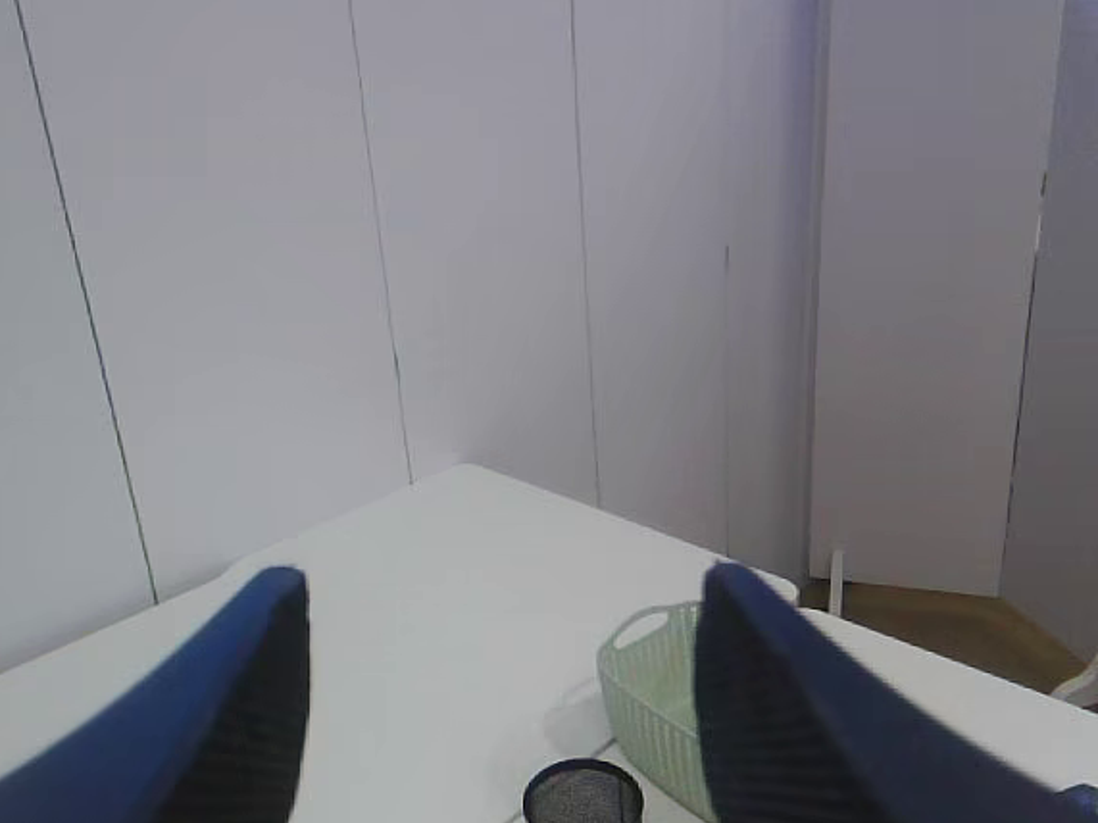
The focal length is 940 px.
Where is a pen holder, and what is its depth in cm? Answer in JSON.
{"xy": [583, 822], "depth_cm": 68.1}
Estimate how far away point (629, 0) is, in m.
1.503
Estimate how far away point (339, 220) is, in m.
1.250
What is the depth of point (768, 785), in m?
0.093
